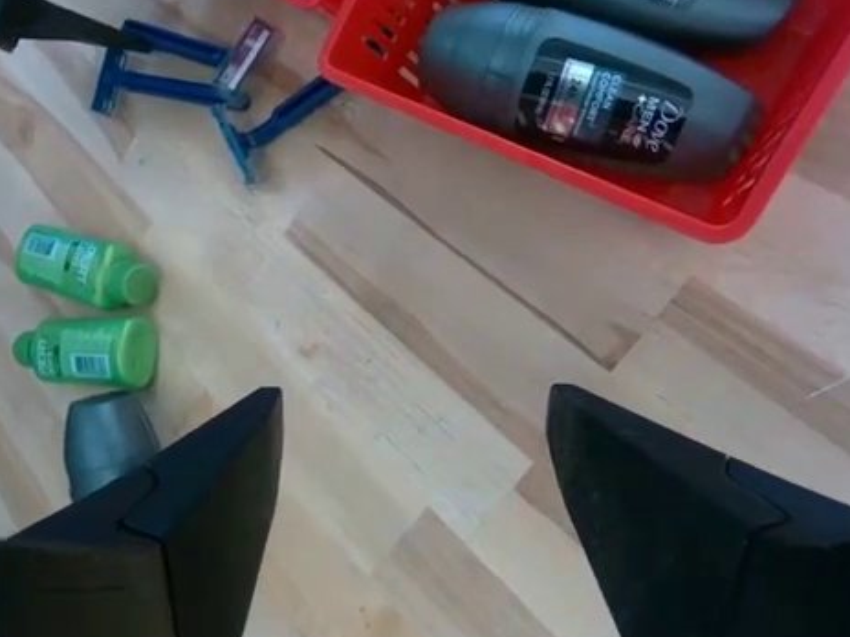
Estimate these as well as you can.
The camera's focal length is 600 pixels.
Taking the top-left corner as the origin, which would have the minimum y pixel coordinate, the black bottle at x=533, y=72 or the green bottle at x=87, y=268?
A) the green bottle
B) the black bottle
B
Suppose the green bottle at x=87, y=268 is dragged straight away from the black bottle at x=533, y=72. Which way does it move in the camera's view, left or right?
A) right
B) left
B
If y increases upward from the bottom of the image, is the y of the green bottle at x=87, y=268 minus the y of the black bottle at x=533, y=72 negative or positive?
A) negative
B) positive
A
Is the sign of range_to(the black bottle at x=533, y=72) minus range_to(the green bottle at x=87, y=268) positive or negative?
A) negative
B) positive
A
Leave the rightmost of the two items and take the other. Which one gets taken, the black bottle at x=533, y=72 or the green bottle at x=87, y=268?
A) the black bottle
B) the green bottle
B
